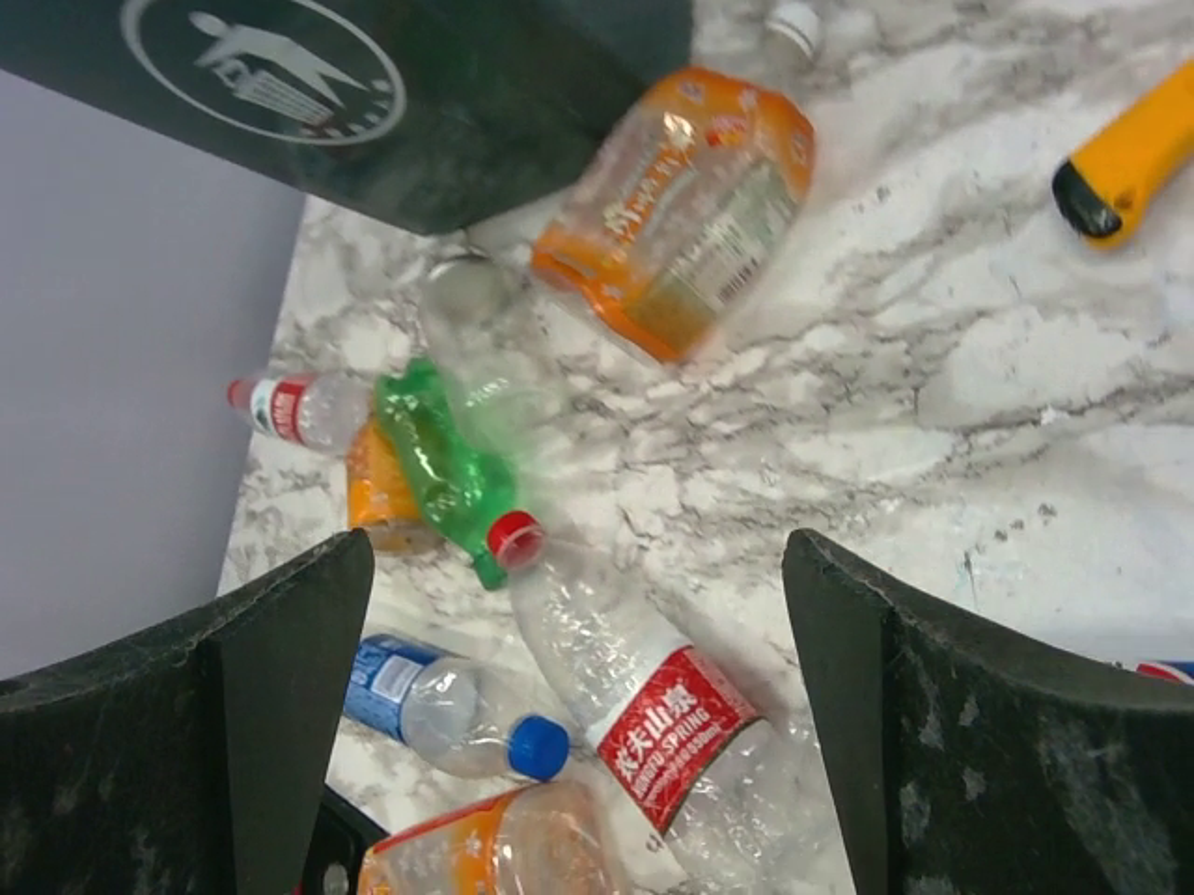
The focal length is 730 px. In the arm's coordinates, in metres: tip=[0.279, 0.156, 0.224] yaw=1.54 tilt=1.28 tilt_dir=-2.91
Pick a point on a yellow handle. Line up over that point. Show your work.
Yellow handle: at (1105, 187)
Where the gripper would land: (925, 614)
Error right in the picture ≈ 0.096 m
Error up in the picture ≈ 0.145 m
Picture right, in the arm's axes = (cos(yaw), sin(yaw)) = (cos(1.54), sin(1.54)) = (0.031, 1.000)
Picture up, in the arm's axes = (-sin(yaw), cos(yaw)) = (-1.000, 0.031)
Move = error right · picture right + error up · picture up = 0.096 · (0.031, 1.000) + 0.145 · (-1.000, 0.031) = (-0.142, 0.100) m
New position = tip + move = (0.279, 0.156) + (-0.142, 0.100) = (0.137, 0.256) m
Distance to move = √((-0.142)² + 0.100²) = 0.174 m
Lined up to begin with (within 0.02 m)? 0.174 ≥ 0.02, so no
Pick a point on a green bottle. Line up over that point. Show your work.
Green bottle: at (461, 485)
Where the gripper would land: (925, 614)
Error right in the picture ≈ -0.244 m
Error up in the picture ≈ 0.092 m
Picture right, in the arm's axes = (cos(yaw), sin(yaw)) = (cos(1.54), sin(1.54)) = (0.031, 1.000)
Picture up, in the arm's axes = (-sin(yaw), cos(yaw)) = (-1.000, 0.031)
Move = error right · picture right + error up · picture up = -0.244 · (0.031, 1.000) + 0.092 · (-1.000, 0.031) = (-0.100, -0.241) m
New position = tip + move = (0.279, 0.156) + (-0.100, -0.241) = (0.179, -0.085) m
Distance to move = √((-0.100)² + (-0.241)²) = 0.261 m
Lined up to begin with (within 0.02 m)? 0.261 ≥ 0.02, so no
